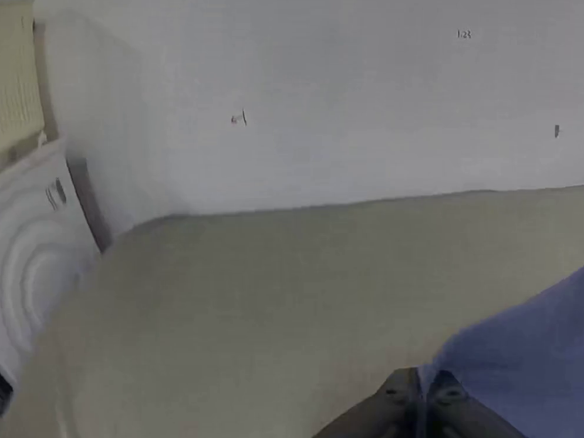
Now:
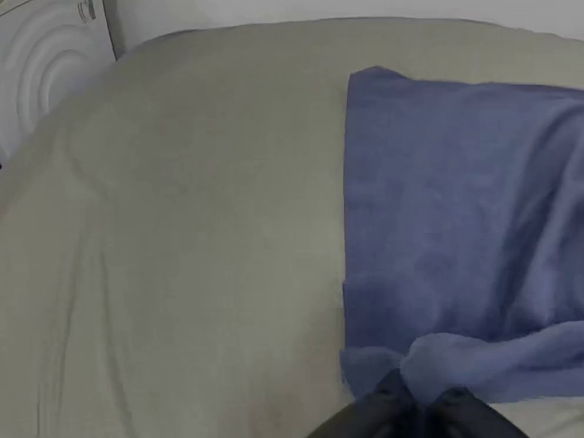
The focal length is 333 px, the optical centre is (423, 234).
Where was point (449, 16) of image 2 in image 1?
[431, 189]
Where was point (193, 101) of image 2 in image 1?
[190, 410]
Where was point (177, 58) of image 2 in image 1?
[156, 290]
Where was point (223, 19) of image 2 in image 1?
[198, 207]
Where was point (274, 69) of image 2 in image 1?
[262, 358]
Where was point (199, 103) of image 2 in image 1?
[197, 416]
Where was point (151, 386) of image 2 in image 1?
out of view
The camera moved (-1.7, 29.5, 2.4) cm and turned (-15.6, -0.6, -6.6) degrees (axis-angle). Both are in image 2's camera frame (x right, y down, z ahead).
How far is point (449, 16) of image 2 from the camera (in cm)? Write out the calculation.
Match in image 1: (431, 189)
Lens distortion: too large to triangulate
Depth by eye ≈ 91.6 cm
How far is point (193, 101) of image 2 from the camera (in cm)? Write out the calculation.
Match in image 1: (190, 410)
Lens distortion: too large to triangulate
Depth by eye ≈ 37.8 cm
